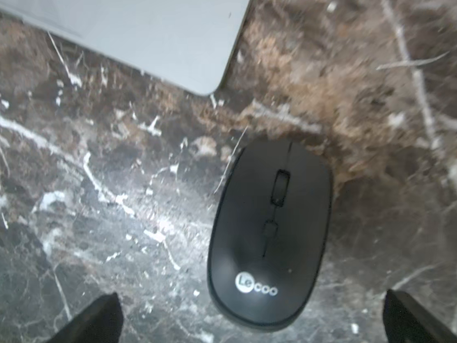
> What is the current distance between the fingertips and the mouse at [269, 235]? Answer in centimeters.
about 4.4 centimeters
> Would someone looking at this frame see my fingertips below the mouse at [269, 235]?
yes
